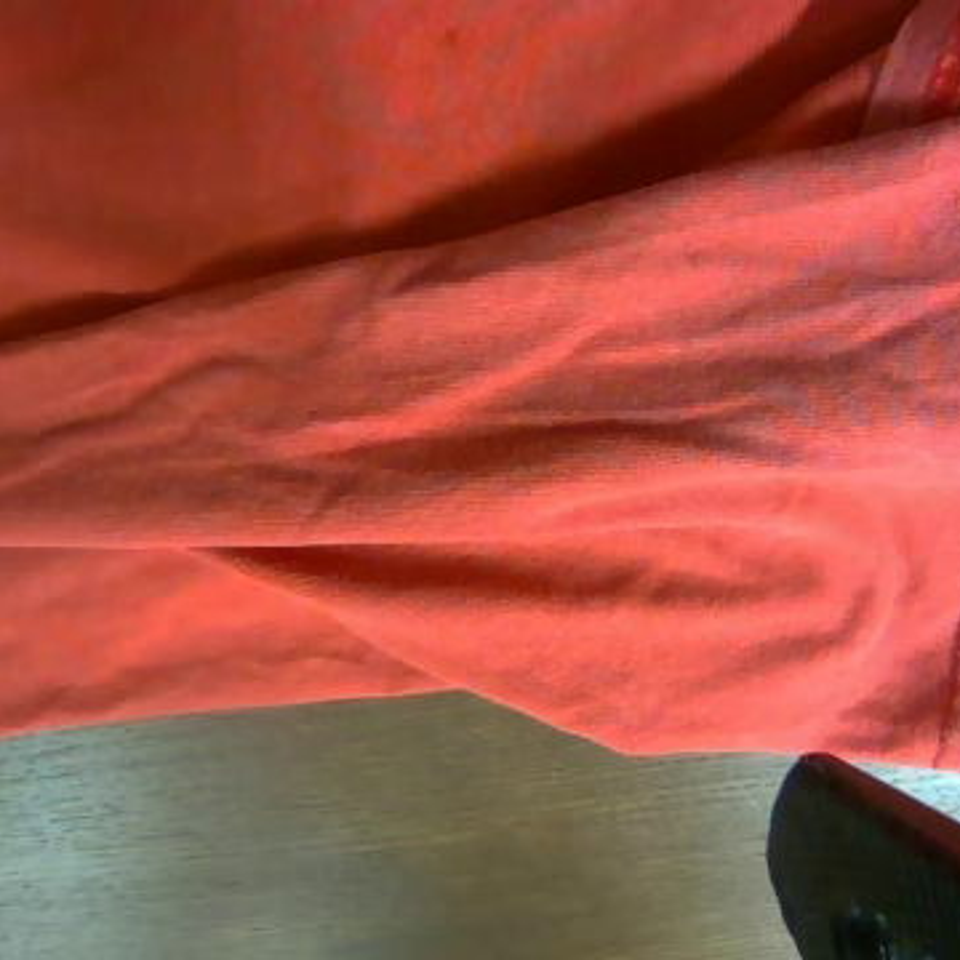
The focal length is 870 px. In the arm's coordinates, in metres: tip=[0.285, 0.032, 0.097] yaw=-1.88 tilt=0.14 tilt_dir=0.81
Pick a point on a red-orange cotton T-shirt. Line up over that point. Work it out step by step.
Red-orange cotton T-shirt: pixel (164, 358)
Where the gripper would land: (435, 463)
Gap right in the image ≈ -0.062 m
Gap up in the image ≈ 0.020 m
Image right, in the arm's axes = (cos(yaw), sin(yaw)) = (cos(-1.88), sin(-1.88)) = (-0.304, -0.953)
Image up, in the arm's axes = (-sin(yaw), cos(yaw)) = (0.953, -0.304)
Move = gap right · image right + gap up · image up = -0.062 · (-0.304, -0.953) + 0.020 · (0.953, -0.304) = (0.038, 0.053) m
Goal = tip + move = (0.285, 0.032) + (0.038, 0.053) = (0.323, 0.085) m
Length of the move = √(0.038² + 0.053²) = 0.065 m
Lined up to begin with (within 0.02 m)? 0.065 ≥ 0.02, so no
